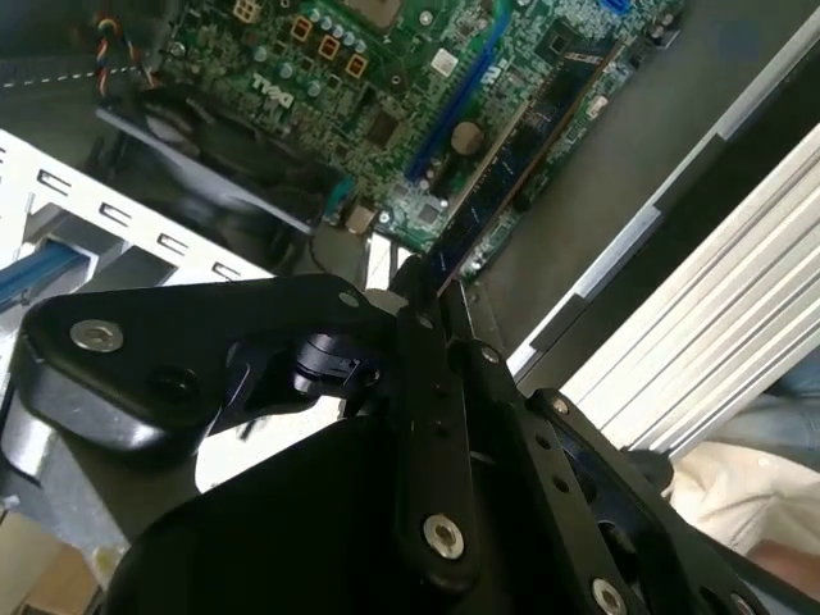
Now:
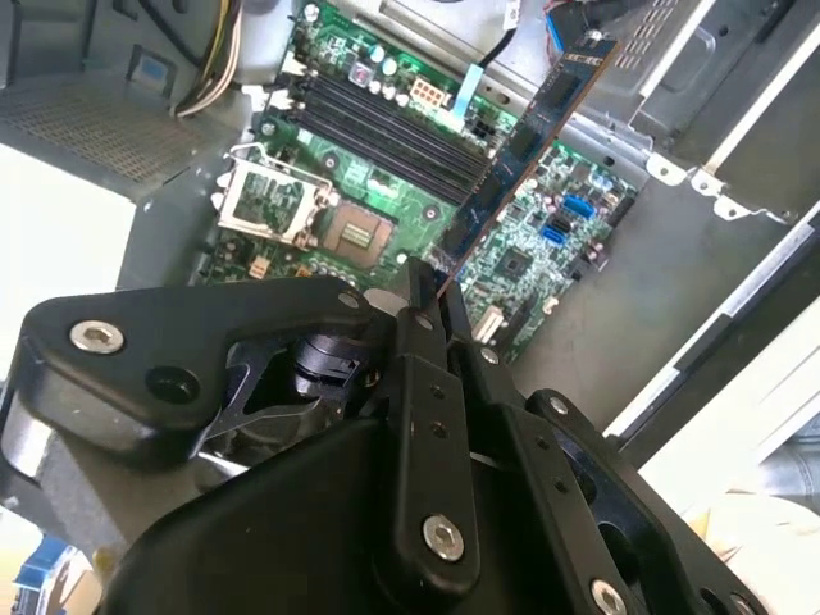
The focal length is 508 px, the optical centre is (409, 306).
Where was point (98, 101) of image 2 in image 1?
out of view
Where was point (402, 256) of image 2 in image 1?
[427, 17]
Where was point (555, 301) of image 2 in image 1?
[604, 101]
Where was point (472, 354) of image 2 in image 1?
on the gripper
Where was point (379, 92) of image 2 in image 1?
out of view
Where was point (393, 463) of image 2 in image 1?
on the gripper
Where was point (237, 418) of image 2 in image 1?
on the gripper
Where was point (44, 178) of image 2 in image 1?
out of view
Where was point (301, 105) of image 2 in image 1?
out of view
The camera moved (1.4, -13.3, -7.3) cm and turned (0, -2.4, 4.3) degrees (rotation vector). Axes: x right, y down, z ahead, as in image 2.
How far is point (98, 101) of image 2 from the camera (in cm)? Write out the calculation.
Same point in image 1: out of view, so can't triangulate
Depth by eye ≈ 26.3 cm
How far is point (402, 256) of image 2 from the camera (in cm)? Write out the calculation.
Same point in image 1: (427, 17)
Lens distortion: small
With the camera's turn undone = (427, 17) rotated by (0, 2.4, -4.3) degrees = (427, 15)
Shift in y = 15 - 256 = -241 px
Pixels from centre = 15 - 306 = -291 px
Depth = (focal length × move down - pixels from centre × move ahead) / shift = (508 × (-13.3) - (-291) × (-7.3)) / (-241) = (-6756.4 - 2124.3) / (-241) = -8880.7 / (-241) = 36.8 cm
